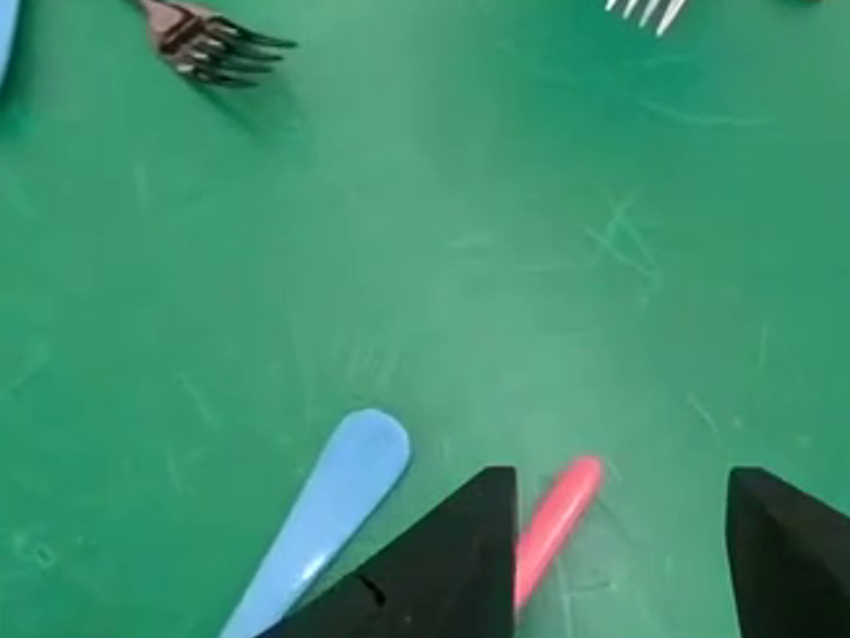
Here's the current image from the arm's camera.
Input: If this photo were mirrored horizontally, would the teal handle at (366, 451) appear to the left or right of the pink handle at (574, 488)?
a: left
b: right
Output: b
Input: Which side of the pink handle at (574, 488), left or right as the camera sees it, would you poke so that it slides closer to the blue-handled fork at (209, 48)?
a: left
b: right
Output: b
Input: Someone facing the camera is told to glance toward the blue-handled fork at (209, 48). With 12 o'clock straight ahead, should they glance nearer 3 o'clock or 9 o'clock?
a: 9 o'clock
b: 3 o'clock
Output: b
